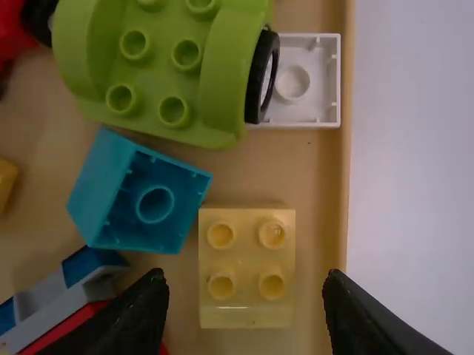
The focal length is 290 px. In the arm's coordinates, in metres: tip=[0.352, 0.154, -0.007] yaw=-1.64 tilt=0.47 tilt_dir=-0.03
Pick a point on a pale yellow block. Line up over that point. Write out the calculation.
Pale yellow block: at (247, 255)
Spot straight below the gripper: (244, 283)
Gap right in the picture ≈ 0.000 m
Gap up in the picture ≈ 0.010 m
Picture right, in the arm's axes = (cos(yaw), sin(yaw)) = (cos(-1.64), sin(-1.64)) = (-0.069, -0.998)
Picture up, in the arm's axes = (-sin(yaw), cos(yaw)) = (0.998, -0.069)
Move = gap right * picture right + gap up * picture up = 0.000 * (-0.069, -0.998) + 0.010 * (0.998, -0.069) = (0.010, -0.001) m
Target = tip + move = (0.352, 0.154) + (0.010, -0.001) = (0.362, 0.153) m
Length of the move = sqrt(0.010^2 + (-0.001)^2) = 0.010 m
Lined up before the move (within 0.02 m)? 0.010 < 0.02, so yes
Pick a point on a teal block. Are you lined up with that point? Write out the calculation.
Teal block: at (102, 193)
Spot straight below the gripper: (244, 283)
Gap right in the picture ≈ -0.042 m
Gap up in the picture ≈ 0.031 m
Picture right, in the arm's axes = (cos(yaw), sin(yaw)) = (cos(-1.64), sin(-1.64)) = (-0.069, -0.998)
Picture up, in the arm's axes = (-sin(yaw), cos(yaw)) = (0.998, -0.069)
Move = gap right * picture right + gap up * picture up = -0.042 * (-0.069, -0.998) + 0.031 * (0.998, -0.069) = (0.034, 0.040) m
Target = tip + move = (0.352, 0.154) + (0.034, 0.040) = (0.386, 0.194) m
Length of the move = sqrt(0.034^2 + 0.040^2) = 0.052 m
Lined up (within 0.02 m)? 0.052 >= 0.02, so no
